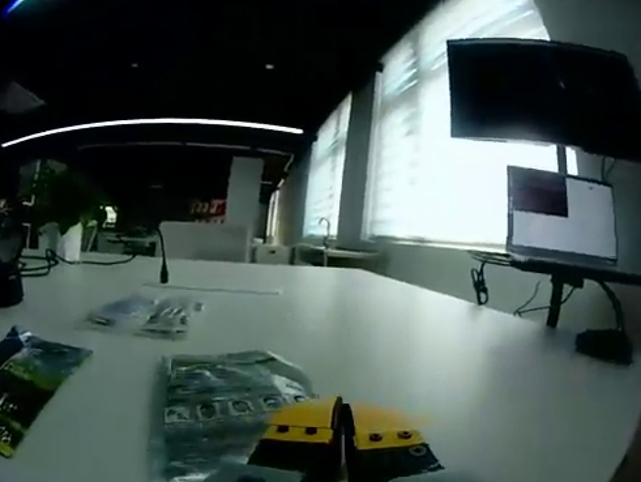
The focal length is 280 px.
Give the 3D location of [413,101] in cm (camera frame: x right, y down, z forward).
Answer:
(65.2, -105.7, 178.9)

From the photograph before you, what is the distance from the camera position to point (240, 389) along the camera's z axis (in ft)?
0.566

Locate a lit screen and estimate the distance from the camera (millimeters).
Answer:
(563, 216), 495 millimeters

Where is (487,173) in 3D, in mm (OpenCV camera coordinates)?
(783, -344, 1121)

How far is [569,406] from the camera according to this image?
0.129 metres

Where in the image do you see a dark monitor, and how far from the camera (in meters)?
[550,94], 0.451 meters

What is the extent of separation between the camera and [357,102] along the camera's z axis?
2676 millimetres

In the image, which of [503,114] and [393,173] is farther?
[393,173]

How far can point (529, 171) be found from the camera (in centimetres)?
55.0

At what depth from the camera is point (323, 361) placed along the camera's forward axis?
0.244 m

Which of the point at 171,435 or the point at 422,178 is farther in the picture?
the point at 422,178

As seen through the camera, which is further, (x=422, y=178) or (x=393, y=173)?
(x=393, y=173)

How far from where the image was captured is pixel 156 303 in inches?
13.75

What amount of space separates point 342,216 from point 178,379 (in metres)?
2.625

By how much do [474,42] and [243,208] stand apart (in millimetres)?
4655

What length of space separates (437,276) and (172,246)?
4.296 feet

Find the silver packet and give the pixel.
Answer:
(213,414)

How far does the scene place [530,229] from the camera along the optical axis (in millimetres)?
550

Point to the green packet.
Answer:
(13,382)

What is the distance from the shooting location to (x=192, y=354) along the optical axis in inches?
8.85

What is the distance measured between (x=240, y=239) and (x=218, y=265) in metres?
0.406
